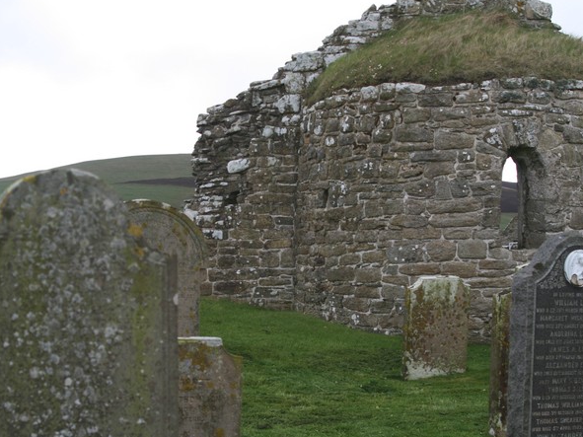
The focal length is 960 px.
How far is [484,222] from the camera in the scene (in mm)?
14321

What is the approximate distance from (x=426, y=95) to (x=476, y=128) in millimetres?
911

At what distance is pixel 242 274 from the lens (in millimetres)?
17430

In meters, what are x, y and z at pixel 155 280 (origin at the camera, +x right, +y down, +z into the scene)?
(-0.52, 0.24, 3.71)

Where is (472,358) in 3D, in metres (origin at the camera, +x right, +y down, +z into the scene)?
(2.44, 1.89, 13.04)

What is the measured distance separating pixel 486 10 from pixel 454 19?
66 centimetres

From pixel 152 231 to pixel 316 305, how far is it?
7.27 meters

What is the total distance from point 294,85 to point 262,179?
5.83 ft

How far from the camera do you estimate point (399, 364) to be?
41.2 ft

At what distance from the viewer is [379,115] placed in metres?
14.9

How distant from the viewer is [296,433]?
850 cm

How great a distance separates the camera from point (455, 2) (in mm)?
16371

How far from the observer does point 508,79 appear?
14440mm

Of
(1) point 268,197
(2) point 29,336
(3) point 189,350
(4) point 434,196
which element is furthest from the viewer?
(1) point 268,197

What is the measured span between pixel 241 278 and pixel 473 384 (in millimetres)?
7074

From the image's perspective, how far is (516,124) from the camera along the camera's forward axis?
14.4 metres

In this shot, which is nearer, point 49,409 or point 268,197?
point 49,409

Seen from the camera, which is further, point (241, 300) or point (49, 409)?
point (241, 300)

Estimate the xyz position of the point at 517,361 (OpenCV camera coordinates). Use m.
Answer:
(1.51, 0.95, 6.44)

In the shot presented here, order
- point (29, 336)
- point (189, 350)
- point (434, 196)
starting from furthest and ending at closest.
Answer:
point (434, 196) > point (189, 350) > point (29, 336)

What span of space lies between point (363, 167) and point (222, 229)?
11.9 feet

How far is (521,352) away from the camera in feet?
21.0

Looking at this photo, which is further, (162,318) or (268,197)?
(268,197)
